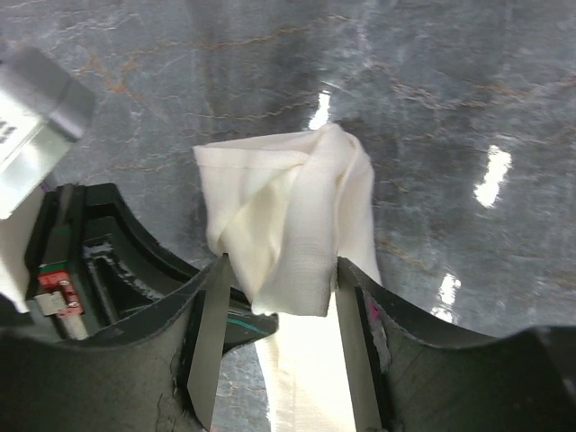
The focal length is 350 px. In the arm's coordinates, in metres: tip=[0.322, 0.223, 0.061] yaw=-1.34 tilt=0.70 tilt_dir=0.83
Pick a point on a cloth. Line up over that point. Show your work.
Cloth: at (289, 195)
Going straight down, the gripper lands at: (288, 259)
Offset right in the picture ≈ -0.008 m
Offset up in the picture ≈ 0.024 m
Picture right, in the arm's axes = (cos(yaw), sin(yaw)) = (cos(-1.34), sin(-1.34)) = (0.229, -0.973)
Picture up, in the arm's axes = (-sin(yaw), cos(yaw)) = (0.973, 0.229)
Move = offset right × picture right + offset up × picture up = -0.008 × (0.229, -0.973) + 0.024 × (0.973, 0.229) = (0.022, 0.013) m
Target = tip + move = (0.322, 0.223) + (0.022, 0.013) = (0.344, 0.236) m
Length of the move = √(0.022² + 0.013²) = 0.026 m
Already lined up (within 0.02 m)? 0.026 ≥ 0.02, so no
